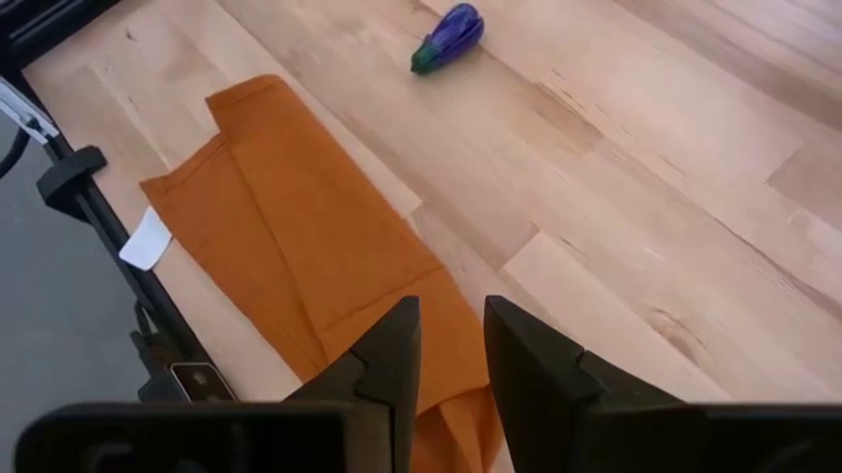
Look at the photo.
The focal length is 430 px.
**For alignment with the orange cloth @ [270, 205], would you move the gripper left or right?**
left

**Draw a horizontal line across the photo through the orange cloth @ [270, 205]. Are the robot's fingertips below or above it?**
below

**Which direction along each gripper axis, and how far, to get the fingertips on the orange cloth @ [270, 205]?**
13.2 cm left, 4.0 cm down, 23.6 cm forward

